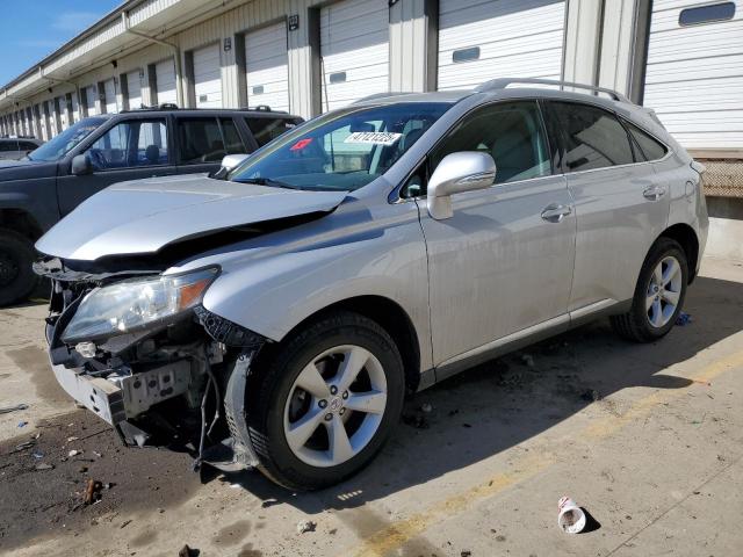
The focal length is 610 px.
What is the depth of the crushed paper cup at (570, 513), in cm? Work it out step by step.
Endpoints: (570, 498), (570, 534)
Physical size ~ 15.1 cm
Size in the image = 534 - 498 = 36 px
Distance = focal length * physical size / size in the image = 610 * 15.1 / 36 = 255.9 cm
